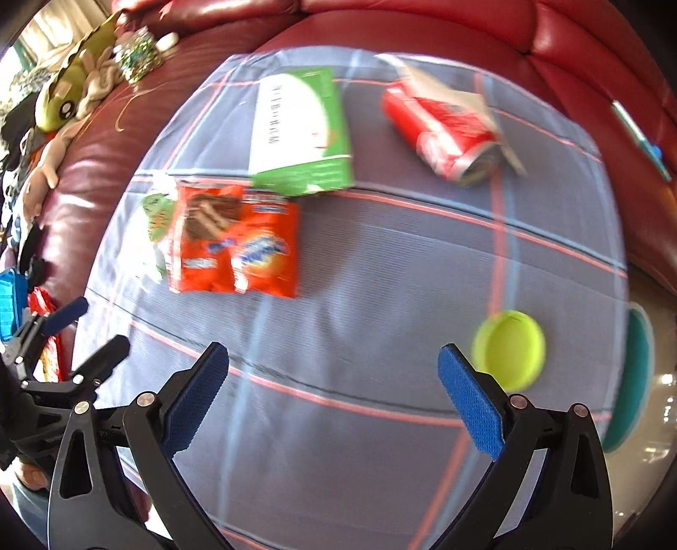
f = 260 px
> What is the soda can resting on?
The checked cloth
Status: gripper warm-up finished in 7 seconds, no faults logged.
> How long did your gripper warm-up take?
7 seconds
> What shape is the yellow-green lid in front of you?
The lid is round.
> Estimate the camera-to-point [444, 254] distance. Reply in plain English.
About 17.5 centimetres from the camera.
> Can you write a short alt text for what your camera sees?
A robot gripper reaches over a cloth-covered surface holding a few household items, with a red couch behind.
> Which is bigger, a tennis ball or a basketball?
A basketball
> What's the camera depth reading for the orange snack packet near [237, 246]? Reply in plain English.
Somewhere near 17.0 centimetres.
